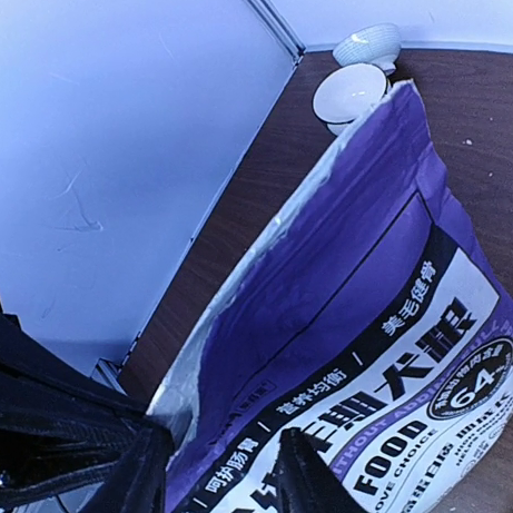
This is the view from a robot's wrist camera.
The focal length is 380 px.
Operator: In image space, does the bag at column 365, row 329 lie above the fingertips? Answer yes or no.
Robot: Yes
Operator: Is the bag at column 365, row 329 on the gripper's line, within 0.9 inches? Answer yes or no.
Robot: No
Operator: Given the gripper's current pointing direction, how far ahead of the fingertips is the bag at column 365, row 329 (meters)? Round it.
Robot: ~0.04 meters
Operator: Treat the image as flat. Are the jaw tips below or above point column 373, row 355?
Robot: Below
